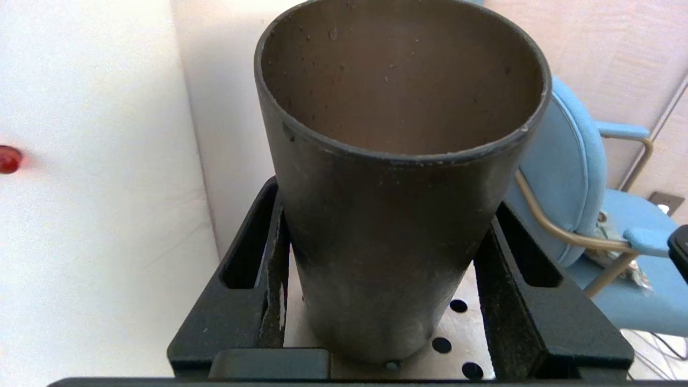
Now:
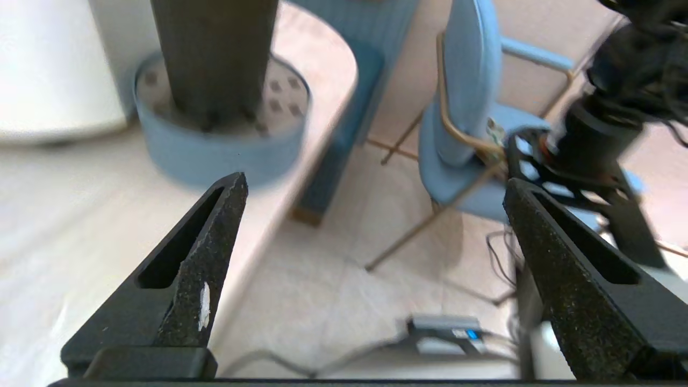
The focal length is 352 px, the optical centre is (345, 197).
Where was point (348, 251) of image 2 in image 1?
hidden
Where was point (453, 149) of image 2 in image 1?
[562, 252]
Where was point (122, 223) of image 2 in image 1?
out of view
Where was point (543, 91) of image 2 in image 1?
[618, 162]
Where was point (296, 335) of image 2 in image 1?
out of view
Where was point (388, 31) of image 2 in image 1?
hidden
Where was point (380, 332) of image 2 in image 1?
out of view
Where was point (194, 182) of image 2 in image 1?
out of view
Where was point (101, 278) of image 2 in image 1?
out of view
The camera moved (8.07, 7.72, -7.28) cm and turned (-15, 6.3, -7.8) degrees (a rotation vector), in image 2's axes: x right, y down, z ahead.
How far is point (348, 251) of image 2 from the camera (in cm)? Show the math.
In image 1: hidden, so can't triangulate
Depth ≈ 125.3 cm
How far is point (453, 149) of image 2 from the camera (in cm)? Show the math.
In image 1: (562, 252)
Lens distortion: small
Corrected for the turn = (562, 252) rotated by (15, -6.3, 7.8) degrees = (506, 183)
Shift in x = 506 - 453 = 53 px
Pixels from centre = 506 - 345 = 161 px
Depth = (focal length * move right - pixels from centre * move ahead) / shift = (352 * 8.07 - 161 * (-7.28)) / 53 = (2840.64 - (-1172.08)) / 53 = 4012.72 / 53 = 75.7 cm
